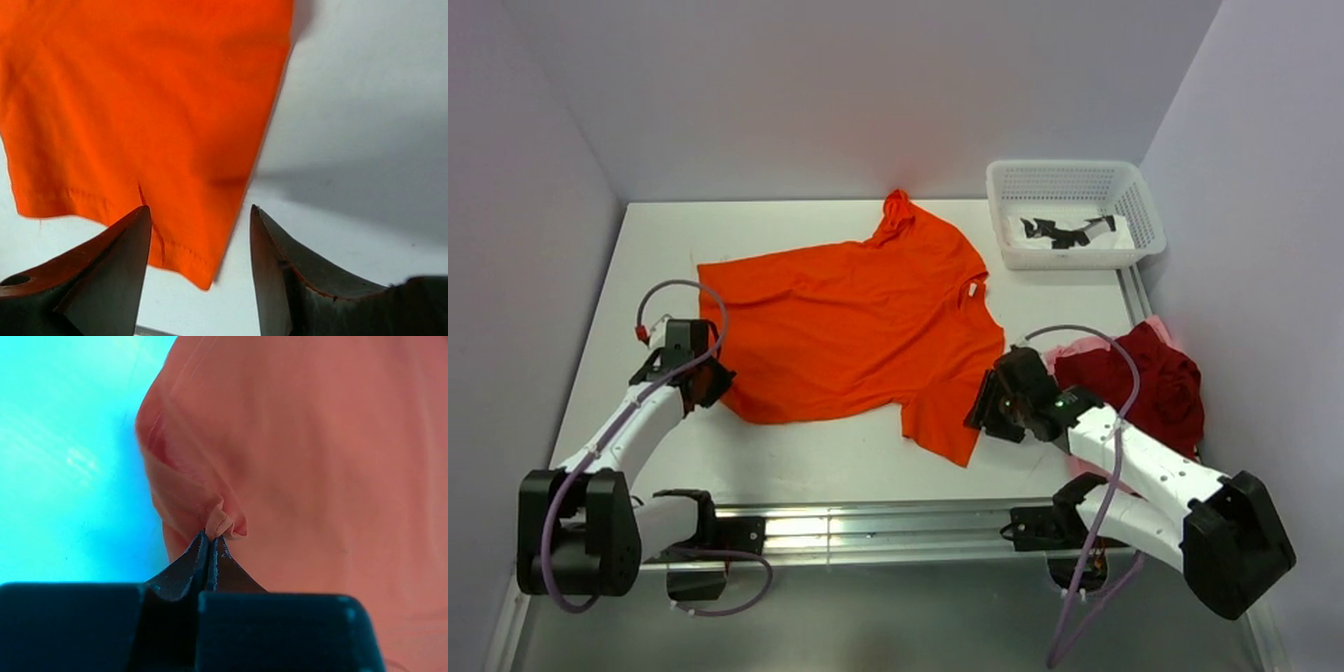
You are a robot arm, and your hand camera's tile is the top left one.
How far should you strafe to line up with the orange t-shirt located at x=140, y=73? No need to be exact. Spell it out.
left twenty-seven millimetres
Find the depth of the orange t-shirt located at x=140, y=73. No need to be exact. Spell it out.
one hundred sixty millimetres
